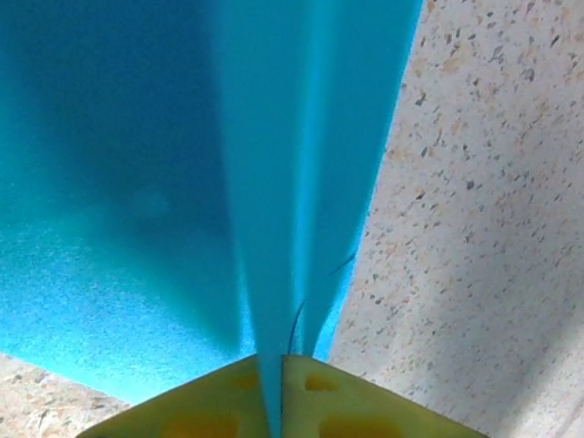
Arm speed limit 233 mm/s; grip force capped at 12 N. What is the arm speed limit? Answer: 233 mm/s
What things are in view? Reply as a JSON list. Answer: ["blue sheet of material", "speckled surface", "gripper fingers"]
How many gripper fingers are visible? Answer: Two gripper fingers are visible.
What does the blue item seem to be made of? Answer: It seems to be made of a soft, thin sheet material such as cloth.
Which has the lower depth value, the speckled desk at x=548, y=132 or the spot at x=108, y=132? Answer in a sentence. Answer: The nearer to the camera, of the speckled desk at x=548, y=132 and the spot at x=108, y=132, is the spot at x=108, y=132.
